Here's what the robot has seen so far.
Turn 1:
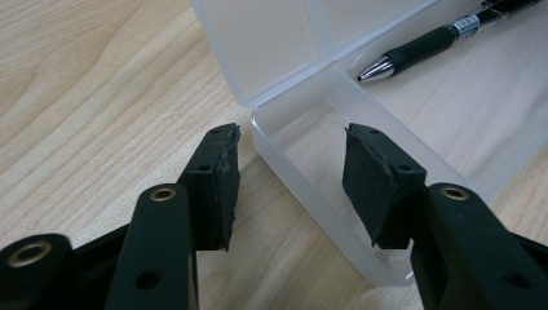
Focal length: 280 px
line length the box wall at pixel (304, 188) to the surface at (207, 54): 0.082 m
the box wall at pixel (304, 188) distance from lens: 0.104 m
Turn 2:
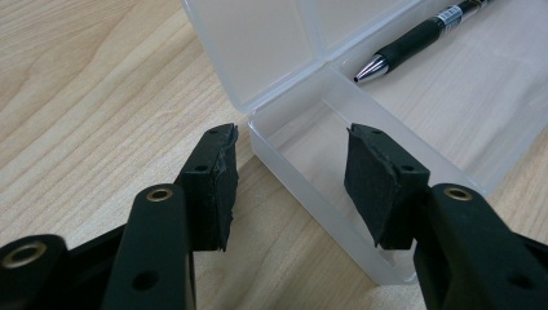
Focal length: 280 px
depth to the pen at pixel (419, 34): 0.133 m
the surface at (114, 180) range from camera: 0.106 m
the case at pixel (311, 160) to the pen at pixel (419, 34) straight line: 0.084 m
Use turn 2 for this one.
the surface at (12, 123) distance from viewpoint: 0.115 m
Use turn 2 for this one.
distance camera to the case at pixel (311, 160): 0.112 m
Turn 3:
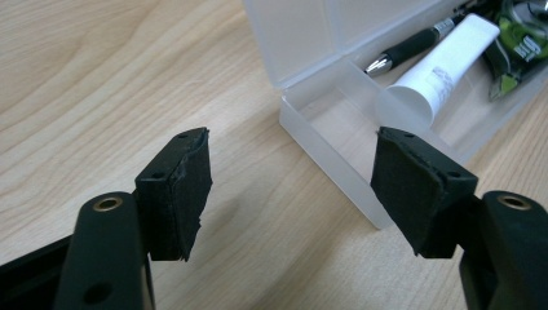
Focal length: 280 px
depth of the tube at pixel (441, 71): 0.132 m
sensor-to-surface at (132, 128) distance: 0.131 m
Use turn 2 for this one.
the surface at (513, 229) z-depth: 0.103 m
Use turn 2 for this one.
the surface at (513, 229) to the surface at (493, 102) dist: 0.061 m
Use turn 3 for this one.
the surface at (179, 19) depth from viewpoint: 0.167 m
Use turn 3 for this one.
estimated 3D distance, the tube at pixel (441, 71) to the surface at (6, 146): 0.199 m
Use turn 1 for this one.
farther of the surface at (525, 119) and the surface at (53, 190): the surface at (525, 119)
